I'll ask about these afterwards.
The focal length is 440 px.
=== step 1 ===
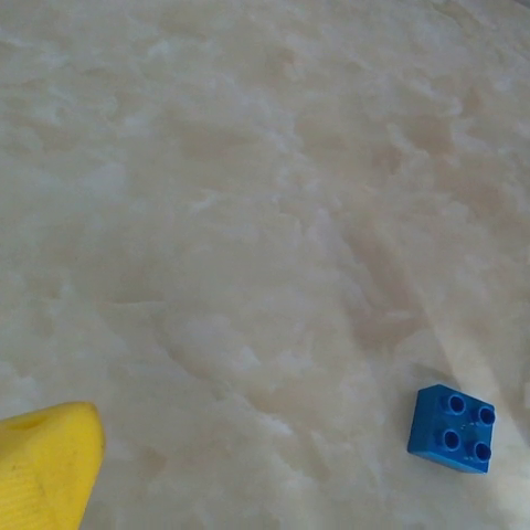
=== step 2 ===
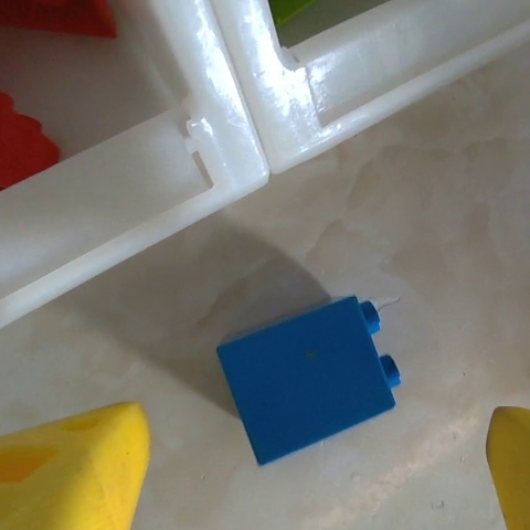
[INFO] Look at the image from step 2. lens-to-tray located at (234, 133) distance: 4.0 inches.
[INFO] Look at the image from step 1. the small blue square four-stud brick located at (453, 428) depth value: 7.8 inches.
